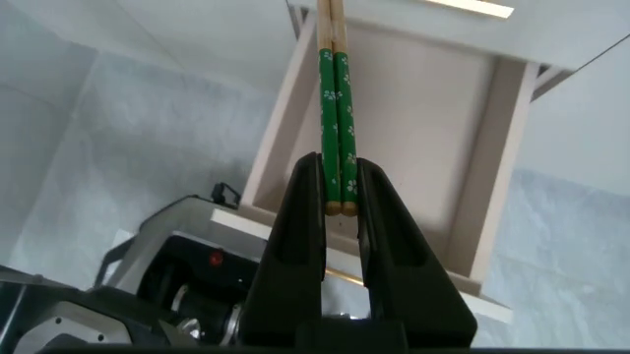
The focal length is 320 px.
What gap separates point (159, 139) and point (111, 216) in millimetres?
302

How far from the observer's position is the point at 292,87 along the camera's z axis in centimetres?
52.0

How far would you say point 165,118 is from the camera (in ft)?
3.460

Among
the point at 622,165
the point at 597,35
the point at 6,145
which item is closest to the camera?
the point at 597,35

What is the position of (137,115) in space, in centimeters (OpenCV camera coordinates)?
(-59.4, -20.0, 107.1)

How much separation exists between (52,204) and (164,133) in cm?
46.9

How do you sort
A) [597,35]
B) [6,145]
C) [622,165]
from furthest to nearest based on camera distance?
[6,145], [622,165], [597,35]

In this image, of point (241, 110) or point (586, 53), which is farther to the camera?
point (241, 110)

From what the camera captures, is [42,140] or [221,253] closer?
[221,253]

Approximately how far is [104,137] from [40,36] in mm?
328

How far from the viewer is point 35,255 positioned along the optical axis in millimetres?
1078

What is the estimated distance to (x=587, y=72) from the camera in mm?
425

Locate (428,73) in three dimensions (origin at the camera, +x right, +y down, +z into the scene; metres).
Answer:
(0.223, -0.199, 0.623)

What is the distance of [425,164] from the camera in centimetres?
62.0

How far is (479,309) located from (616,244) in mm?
795

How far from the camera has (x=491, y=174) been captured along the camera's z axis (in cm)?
45.9

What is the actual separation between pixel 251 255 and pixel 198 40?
1.640 feet

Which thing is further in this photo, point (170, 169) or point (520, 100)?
point (170, 169)

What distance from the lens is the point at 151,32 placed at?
2.457ft

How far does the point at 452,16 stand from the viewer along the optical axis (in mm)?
402

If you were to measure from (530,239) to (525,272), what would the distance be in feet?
0.307

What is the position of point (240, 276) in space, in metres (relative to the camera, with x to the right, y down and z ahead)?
(-0.175, 0.243, 0.763)

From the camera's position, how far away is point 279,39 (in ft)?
1.924
